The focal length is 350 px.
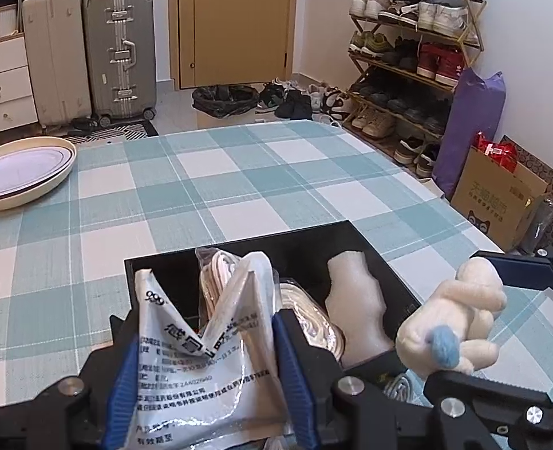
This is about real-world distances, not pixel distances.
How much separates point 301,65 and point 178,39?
0.949 meters

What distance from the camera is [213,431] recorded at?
101mm

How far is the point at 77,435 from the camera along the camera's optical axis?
0.188 feet

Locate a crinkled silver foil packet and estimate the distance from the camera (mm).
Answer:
(201,363), 109 mm

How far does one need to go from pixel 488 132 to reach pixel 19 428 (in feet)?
5.265

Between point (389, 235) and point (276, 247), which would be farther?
point (389, 235)

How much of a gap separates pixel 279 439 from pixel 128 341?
14.6 cm

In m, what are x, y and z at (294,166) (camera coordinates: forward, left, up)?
(0.512, -0.028, 0.085)

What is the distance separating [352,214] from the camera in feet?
1.404

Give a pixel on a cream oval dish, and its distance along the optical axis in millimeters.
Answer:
(15, 173), 398 millimeters

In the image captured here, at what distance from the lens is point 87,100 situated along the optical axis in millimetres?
1529

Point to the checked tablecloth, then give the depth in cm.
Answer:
[32,305], 24.9 cm

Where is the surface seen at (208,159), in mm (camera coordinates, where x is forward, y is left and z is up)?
(500, 98, 96)

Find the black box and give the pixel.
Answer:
(263, 244)

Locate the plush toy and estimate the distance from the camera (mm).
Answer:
(453, 325), 133 mm

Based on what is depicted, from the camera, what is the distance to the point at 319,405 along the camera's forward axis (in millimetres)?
74

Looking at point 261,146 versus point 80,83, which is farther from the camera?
point 80,83

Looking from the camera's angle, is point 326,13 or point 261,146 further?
point 326,13

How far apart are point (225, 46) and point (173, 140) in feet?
6.564

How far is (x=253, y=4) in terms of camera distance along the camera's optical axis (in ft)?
6.901

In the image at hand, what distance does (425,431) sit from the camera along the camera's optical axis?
6.9 centimetres

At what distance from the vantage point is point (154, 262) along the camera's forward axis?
0.222m
